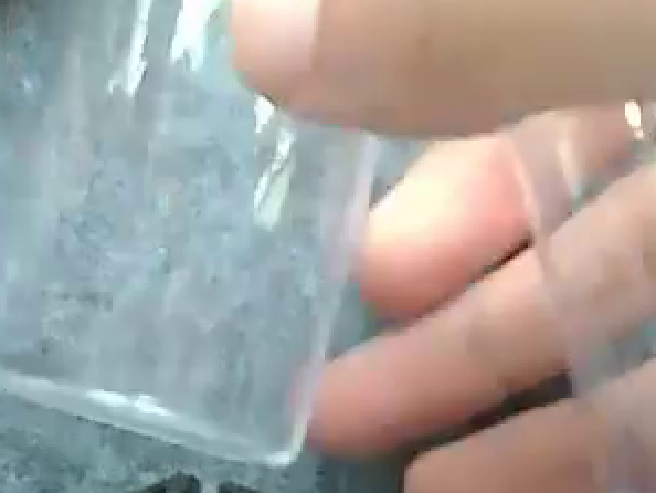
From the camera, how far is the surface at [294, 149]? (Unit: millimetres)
Approx. 142 mm
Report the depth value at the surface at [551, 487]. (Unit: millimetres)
Approx. 111 mm
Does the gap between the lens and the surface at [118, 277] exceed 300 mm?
Nope
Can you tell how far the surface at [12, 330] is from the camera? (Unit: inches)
Approx. 5.3 in
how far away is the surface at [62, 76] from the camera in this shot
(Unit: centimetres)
Approx. 14.3 cm
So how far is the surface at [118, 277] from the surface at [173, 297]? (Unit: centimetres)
Approx. 0.8 cm
